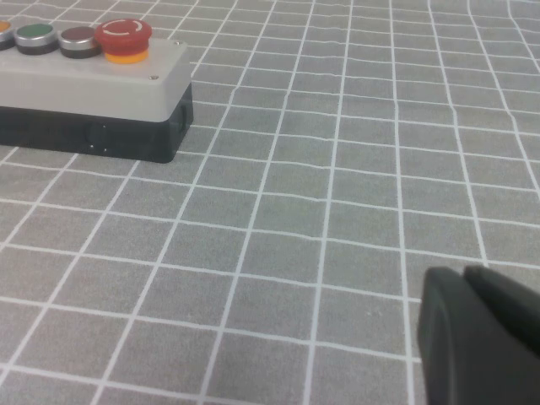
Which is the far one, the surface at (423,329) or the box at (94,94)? box at (94,94)
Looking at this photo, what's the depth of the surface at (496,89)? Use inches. 18.9
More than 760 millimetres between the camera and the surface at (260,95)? no
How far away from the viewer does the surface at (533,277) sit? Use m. 0.298
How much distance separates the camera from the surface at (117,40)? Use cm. 34.6
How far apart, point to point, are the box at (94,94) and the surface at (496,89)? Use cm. 35.9
